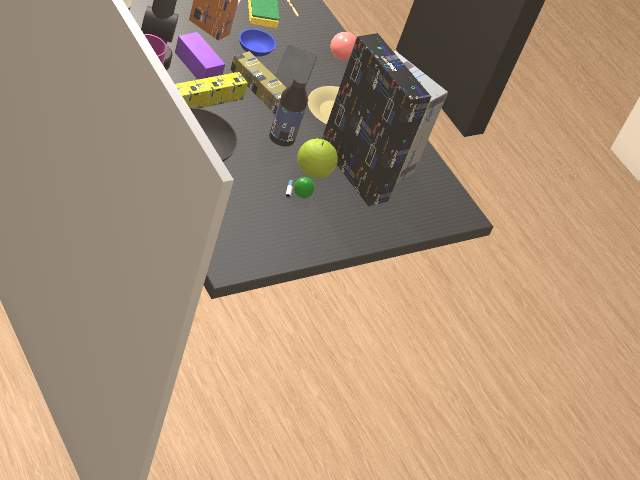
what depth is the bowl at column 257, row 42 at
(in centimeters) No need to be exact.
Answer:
287 cm
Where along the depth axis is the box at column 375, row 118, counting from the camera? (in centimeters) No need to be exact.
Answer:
251 cm
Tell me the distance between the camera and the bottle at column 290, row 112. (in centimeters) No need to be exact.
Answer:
259 cm
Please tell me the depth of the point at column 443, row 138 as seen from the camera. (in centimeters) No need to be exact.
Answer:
435 cm
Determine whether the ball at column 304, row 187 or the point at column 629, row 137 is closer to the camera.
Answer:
The ball at column 304, row 187
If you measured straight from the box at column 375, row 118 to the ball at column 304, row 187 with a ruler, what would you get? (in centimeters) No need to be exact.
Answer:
20 cm
